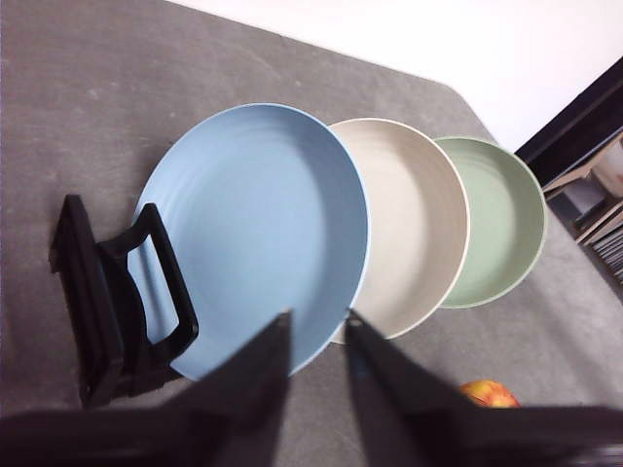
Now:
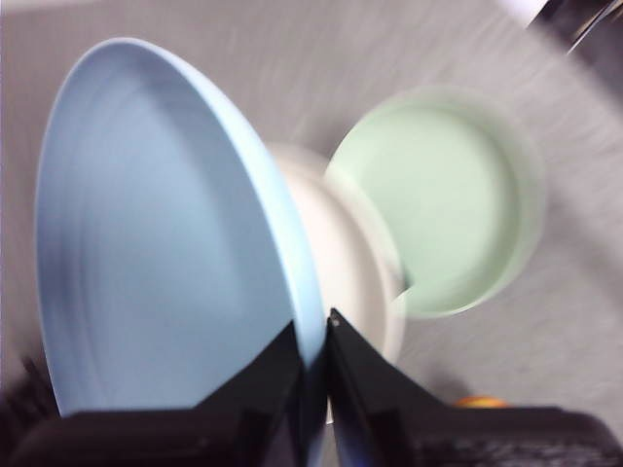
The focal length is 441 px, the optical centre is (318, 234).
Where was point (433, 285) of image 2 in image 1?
[458, 282]
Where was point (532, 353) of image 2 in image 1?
[515, 381]
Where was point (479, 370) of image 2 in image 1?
[473, 379]
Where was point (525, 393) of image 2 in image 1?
hidden
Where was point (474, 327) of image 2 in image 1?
[471, 344]
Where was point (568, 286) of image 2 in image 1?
[542, 340]
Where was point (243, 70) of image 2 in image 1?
[308, 97]
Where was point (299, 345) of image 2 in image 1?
on the gripper
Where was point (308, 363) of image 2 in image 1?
on the gripper
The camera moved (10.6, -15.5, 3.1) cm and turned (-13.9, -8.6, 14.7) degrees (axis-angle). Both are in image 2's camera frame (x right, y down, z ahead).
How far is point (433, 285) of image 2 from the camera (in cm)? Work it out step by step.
Same point in image 1: (458, 282)
Lens distortion: small
Corrected for the turn = (458, 282) rotated by (13.9, 8.6, -14.7) degrees = (531, 126)
Disparity in y = 126 − 285 = -159 px
Pixels from centre = 126 − 234 = -108 px
Depth = (focal length × move down − pixels from centre × move ahead) ÷ disparity = (441 × (-15.5) − (-108) × 3.1) ÷ (-159) = (-6835.5 − (-334.8)) ÷ (-159) = -6500.7 ÷ (-159) = 40.9 cm
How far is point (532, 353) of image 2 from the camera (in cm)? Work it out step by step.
Same point in image 1: (515, 381)
Lens distortion: small
Corrected for the turn = (515, 381) rotated by (13.9, 8.6, -14.7) degrees = (611, 212)
Disparity in y = 212 − 353 = -141 px
Pixels from centre = 212 − 234 = -22 px
Depth = (focal length × move down − pixels from centre × move ahead) ÷ disparity = (441 × (-15.5) − (-22) × 3.1) ÷ (-141) = (-6835.5 − (-68.2)) ÷ (-141) = -6767.3 ÷ (-141) = 48.0 cm
